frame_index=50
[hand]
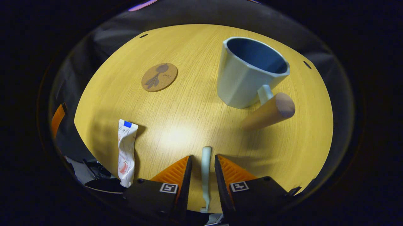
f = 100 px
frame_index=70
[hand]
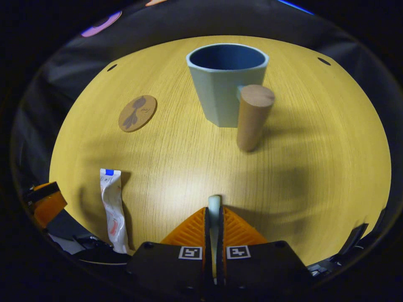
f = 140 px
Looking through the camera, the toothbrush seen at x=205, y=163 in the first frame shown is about 13.2 cm away.
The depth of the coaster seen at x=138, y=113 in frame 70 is 21.1 cm.
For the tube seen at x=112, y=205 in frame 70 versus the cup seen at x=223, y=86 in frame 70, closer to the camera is the cup.
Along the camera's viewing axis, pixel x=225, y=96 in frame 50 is 14.4 cm out.
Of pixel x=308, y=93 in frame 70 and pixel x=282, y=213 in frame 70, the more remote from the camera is pixel x=308, y=93 in frame 70.
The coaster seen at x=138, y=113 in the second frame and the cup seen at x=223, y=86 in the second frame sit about 17.4 cm from each other.
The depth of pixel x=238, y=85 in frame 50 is 9.8 cm.
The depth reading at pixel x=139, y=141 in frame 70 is 19.3 cm.
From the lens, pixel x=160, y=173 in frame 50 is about 8.8 cm away.
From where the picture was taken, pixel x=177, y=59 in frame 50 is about 19.6 cm away.
